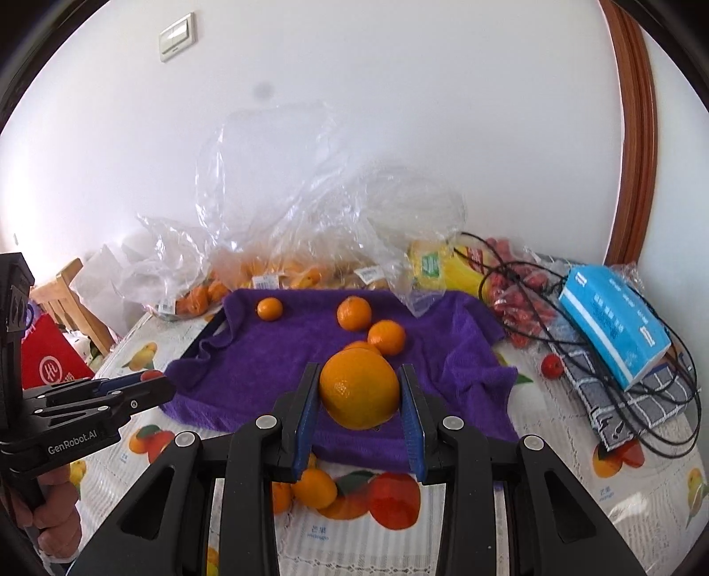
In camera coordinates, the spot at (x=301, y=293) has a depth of 370 millimetres.
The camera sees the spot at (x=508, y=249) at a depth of 371 millimetres.
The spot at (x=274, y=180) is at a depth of 293 millimetres.
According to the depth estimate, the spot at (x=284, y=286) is 385 millimetres from the camera.
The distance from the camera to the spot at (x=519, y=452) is 62 millimetres.
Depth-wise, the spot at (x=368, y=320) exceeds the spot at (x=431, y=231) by 43 millimetres.
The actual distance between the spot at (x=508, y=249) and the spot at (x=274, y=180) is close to 345 millimetres.
